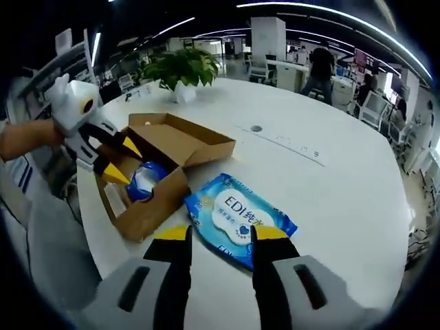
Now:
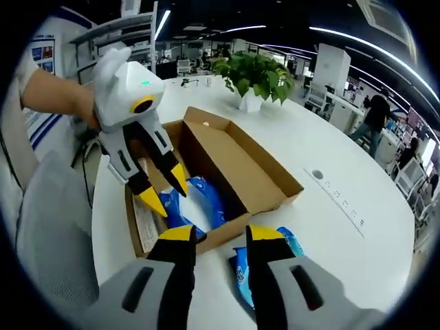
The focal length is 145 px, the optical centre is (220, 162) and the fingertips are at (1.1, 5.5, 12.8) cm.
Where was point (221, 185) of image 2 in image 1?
[162, 159]
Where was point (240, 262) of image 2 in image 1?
[191, 209]
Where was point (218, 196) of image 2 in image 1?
[163, 168]
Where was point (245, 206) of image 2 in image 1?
[177, 163]
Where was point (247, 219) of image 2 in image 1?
[180, 170]
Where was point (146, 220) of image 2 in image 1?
[116, 201]
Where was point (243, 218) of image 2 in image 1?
[176, 170]
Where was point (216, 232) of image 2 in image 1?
[161, 187]
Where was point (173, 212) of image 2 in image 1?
[133, 189]
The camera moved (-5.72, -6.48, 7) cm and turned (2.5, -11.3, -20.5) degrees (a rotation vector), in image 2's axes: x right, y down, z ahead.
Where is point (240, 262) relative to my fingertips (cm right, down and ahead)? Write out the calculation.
Match in image 1: (191, 209)
Lens distortion: too large to triangulate
Depth by eye ≈ 16.2 cm
Right of the camera ≈ 2.8 cm
Down from the camera ≈ 13.7 cm
Offset = (right, down, depth) - fingertips = (2.8, 13.7, 16.2) - (1.1, 5.5, 12.8) = (1.7, 8.2, 3.4) cm
Between the fingers? no
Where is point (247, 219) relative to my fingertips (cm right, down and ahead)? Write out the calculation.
Match in image 1: (180, 170)
Lens distortion: too large to triangulate
Depth by eye ≈ 18.2 cm
Right of the camera ≈ 3.6 cm
Down from the camera ≈ 7.7 cm
Offset = (right, down, depth) - fingertips = (3.6, 7.7, 18.2) - (1.1, 5.5, 12.8) = (2.5, 2.2, 5.4) cm
Between the fingers? no
